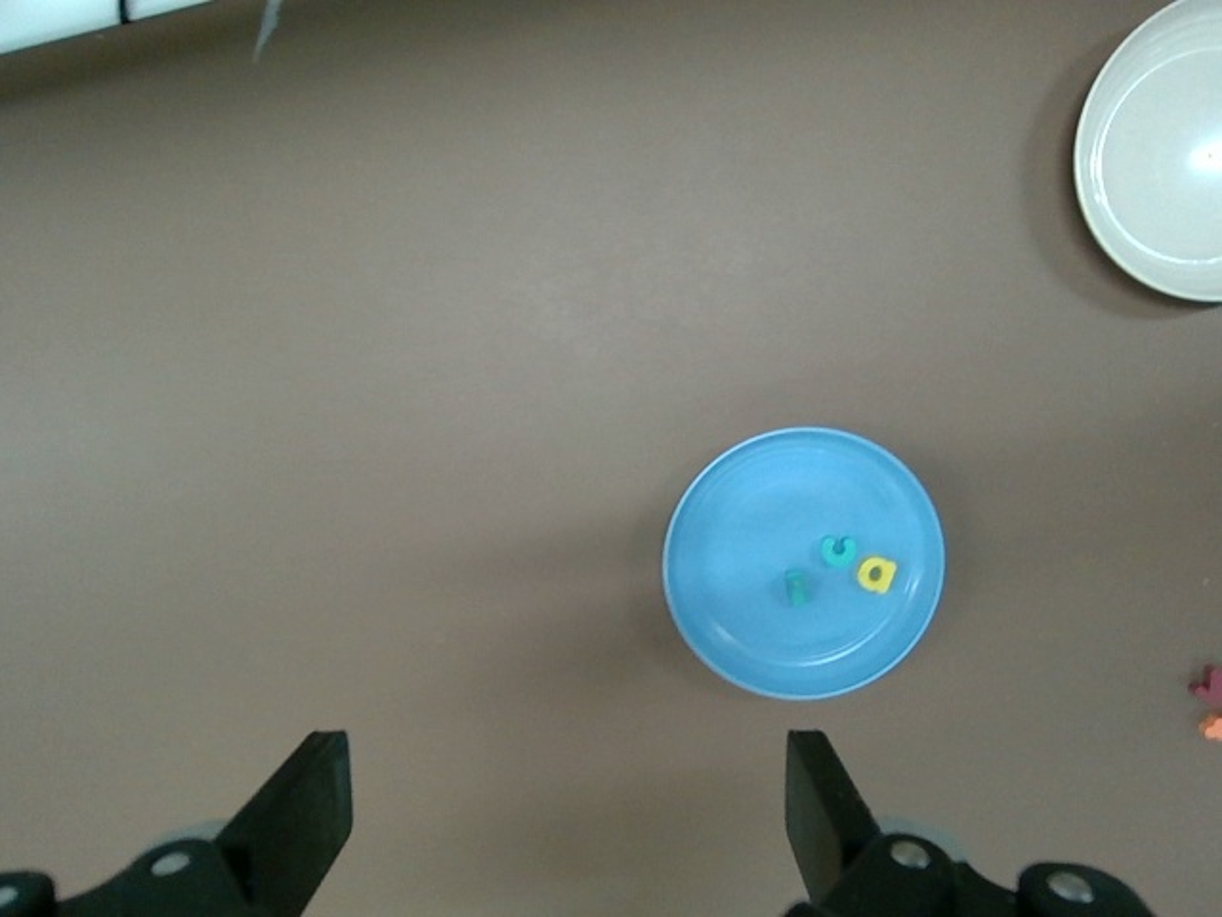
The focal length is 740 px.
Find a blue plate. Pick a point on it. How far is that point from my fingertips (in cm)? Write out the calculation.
Where the fingertips would meet: pixel (570, 746), depth ≈ 16.4 cm
Blue plate: pixel (804, 558), depth ≈ 54.1 cm
Ahead = object depth - fingertip depth = 54.1 - 16.4 = 37.7 cm
Right of the fingertips ≈ 14.8 cm
Down from the fingertips ≈ 0.5 cm
Straight-line distance = sqrt(ahead^2 + right^2 + down^2) = sqrt(37.7^2 + 14.8^2 + 0.5^2) = 40.5 cm
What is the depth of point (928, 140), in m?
0.51
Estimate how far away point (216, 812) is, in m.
0.59
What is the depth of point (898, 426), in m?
0.53
